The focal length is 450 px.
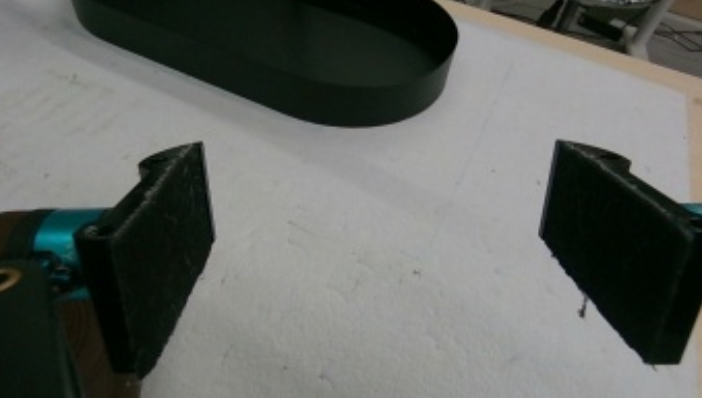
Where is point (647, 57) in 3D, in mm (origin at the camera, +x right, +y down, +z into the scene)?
(1064, -510, 1622)

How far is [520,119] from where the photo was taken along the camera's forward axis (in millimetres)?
296

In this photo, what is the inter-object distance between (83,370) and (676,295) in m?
0.153

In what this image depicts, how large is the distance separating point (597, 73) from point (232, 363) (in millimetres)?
333

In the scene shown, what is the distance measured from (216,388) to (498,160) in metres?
0.192

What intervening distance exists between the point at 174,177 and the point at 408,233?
0.147 meters

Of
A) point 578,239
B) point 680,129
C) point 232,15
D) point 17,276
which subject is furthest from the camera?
point 232,15

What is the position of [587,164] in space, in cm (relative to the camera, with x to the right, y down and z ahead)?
(5.0, -0.7, 9.5)

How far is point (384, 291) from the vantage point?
0.653 feet

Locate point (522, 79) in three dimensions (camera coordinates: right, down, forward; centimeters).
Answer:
(12.5, -8.7, 32.8)

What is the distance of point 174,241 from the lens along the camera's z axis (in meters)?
0.092

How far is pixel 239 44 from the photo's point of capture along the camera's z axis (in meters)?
0.319

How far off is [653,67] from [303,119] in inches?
12.36

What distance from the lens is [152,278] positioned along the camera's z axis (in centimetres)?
8.2

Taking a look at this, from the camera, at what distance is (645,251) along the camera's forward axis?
79 millimetres

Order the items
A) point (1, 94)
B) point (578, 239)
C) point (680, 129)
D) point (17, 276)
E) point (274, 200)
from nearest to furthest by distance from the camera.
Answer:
1. point (17, 276)
2. point (578, 239)
3. point (274, 200)
4. point (1, 94)
5. point (680, 129)

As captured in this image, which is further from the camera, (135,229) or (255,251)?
(255,251)

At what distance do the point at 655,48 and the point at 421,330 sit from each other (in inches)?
82.62

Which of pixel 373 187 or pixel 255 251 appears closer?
pixel 255 251

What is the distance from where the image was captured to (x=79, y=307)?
0.473 ft

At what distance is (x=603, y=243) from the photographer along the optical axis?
0.296ft

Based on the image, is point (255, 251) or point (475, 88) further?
point (475, 88)

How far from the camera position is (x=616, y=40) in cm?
180.1
